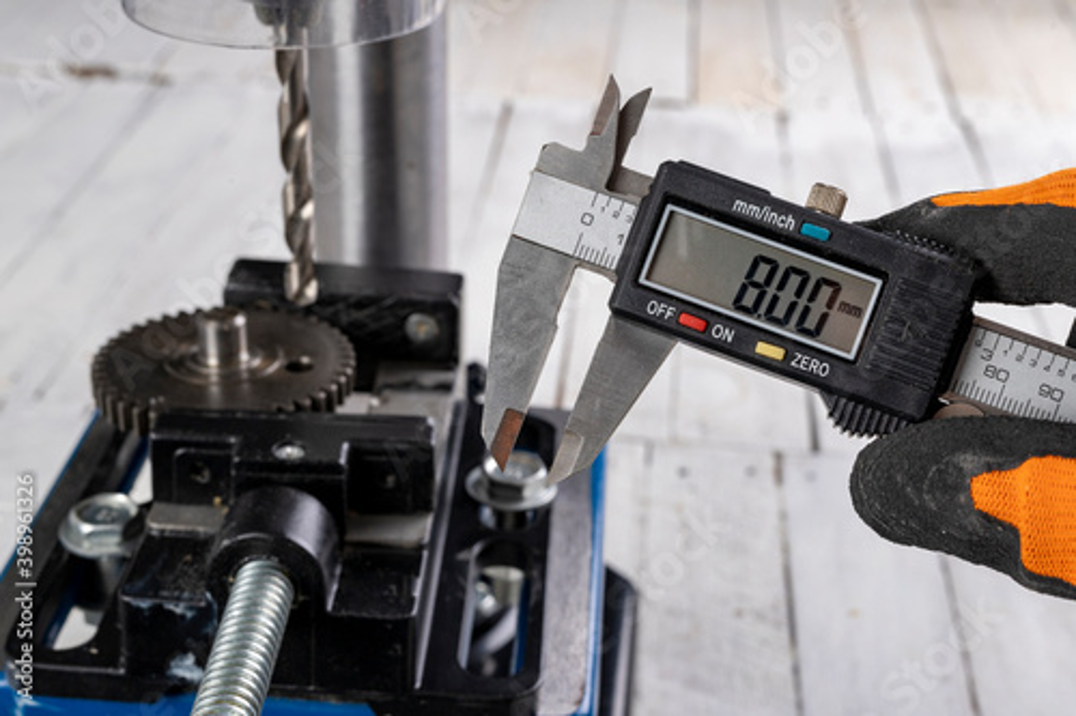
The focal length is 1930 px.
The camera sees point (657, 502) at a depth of 71.1 centimeters.
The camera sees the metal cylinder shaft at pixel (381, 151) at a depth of 54.2 centimeters.
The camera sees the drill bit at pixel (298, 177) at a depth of 49.4 centimeters.
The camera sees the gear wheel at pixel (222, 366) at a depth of 48.0 centimeters.
